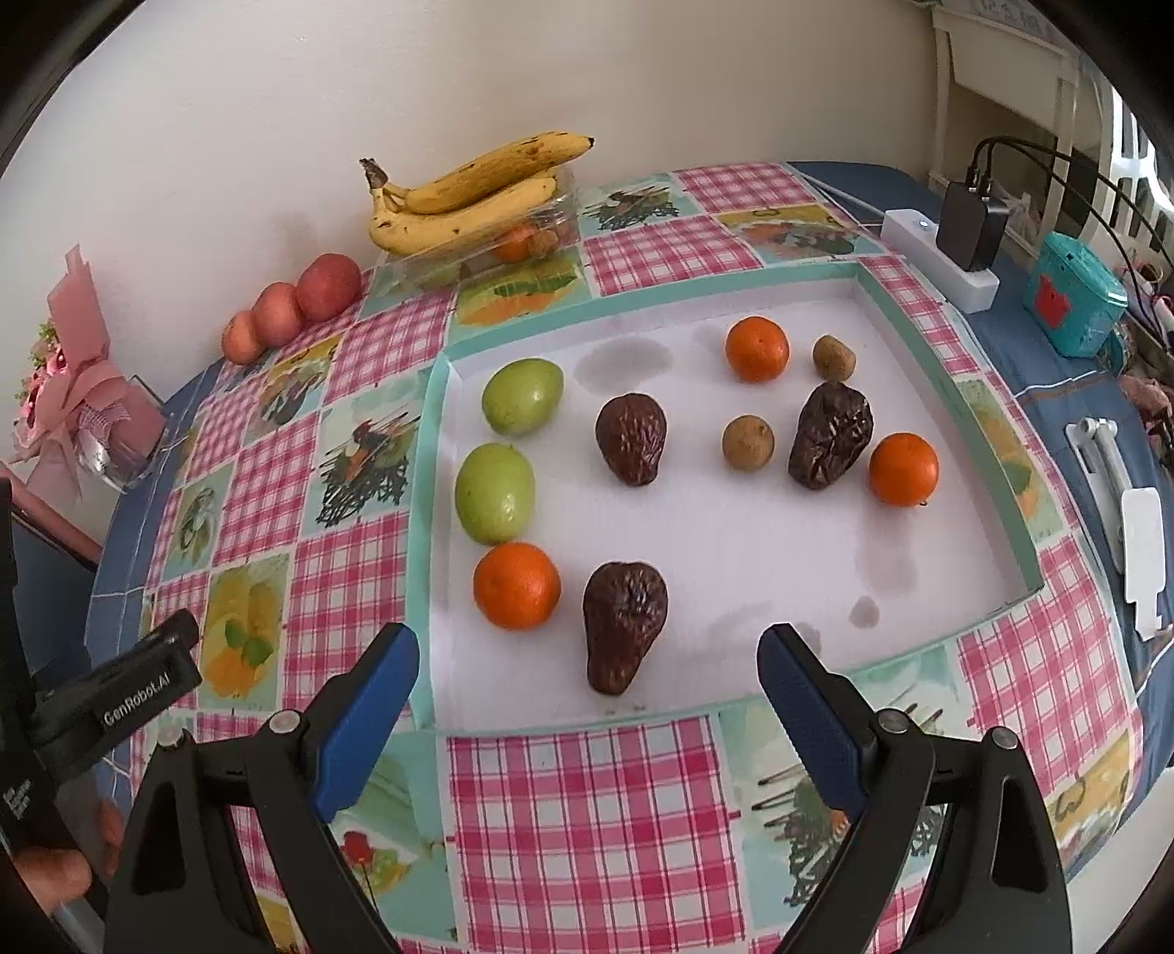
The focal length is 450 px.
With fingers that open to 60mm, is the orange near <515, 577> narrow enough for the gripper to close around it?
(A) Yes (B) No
(A)
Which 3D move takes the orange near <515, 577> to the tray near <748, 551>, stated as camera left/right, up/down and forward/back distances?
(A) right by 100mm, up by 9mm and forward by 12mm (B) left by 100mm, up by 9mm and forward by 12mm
(A)
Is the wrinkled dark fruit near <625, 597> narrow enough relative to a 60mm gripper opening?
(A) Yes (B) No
(A)
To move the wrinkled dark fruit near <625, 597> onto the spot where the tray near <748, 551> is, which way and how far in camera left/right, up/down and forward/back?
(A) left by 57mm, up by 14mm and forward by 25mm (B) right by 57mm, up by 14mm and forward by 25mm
(B)
